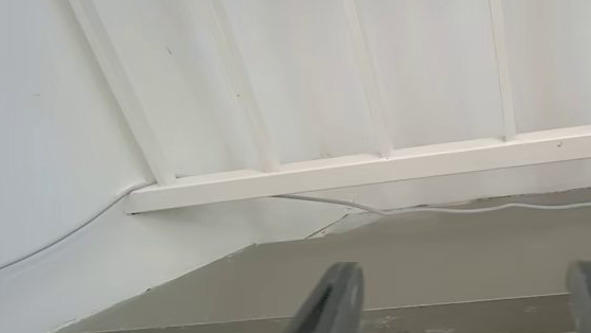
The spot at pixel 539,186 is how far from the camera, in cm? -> About 95.6 centimetres.
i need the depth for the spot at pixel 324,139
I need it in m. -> About 1.092 metres.
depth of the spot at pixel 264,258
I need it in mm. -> About 1037 millimetres.
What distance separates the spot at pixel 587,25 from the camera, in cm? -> About 85.4 centimetres.
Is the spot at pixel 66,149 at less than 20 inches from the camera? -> No.
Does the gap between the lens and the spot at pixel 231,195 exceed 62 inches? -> No.
